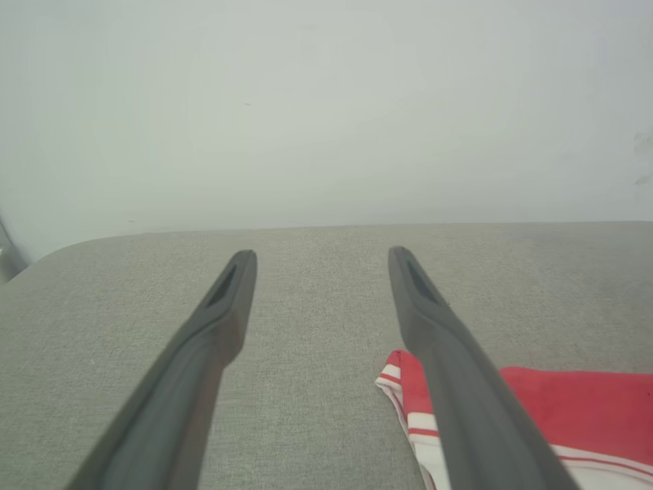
[request] distance from camera to the spot at (x=84, y=396)? Tell me briefly.
[reply] It's 26.3 cm away.
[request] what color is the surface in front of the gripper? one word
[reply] gray
[request] Say whether the garment at (x=619, y=409) is located less than 10 cm from the camera that shot this.
[reply] No
[request] Report the depth value at the spot at (x=559, y=123). Tell me briefly.
[reply] I'd say 62.8 cm.
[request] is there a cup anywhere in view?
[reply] no, there's no cup in view.
[request] Could you work out the distance between the garment at (x=619, y=409) and the spot at (x=191, y=429)? Tell me briefly.
[reply] Roughly 29.3 cm.
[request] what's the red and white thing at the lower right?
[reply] a piece of striped fabric
